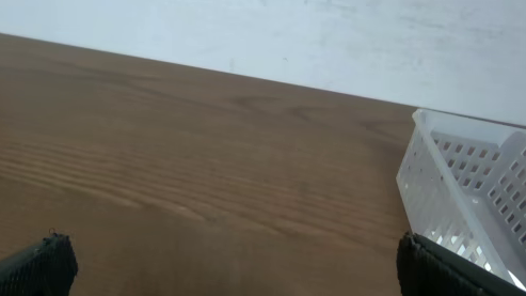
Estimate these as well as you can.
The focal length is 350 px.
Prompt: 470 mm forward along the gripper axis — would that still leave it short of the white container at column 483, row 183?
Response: No

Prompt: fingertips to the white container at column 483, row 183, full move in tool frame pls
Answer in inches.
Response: Move 11.5 in right, 6.2 in down and 10.3 in forward.

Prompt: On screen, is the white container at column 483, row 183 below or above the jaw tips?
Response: The white container at column 483, row 183 appears above the jaw tips in the photo.

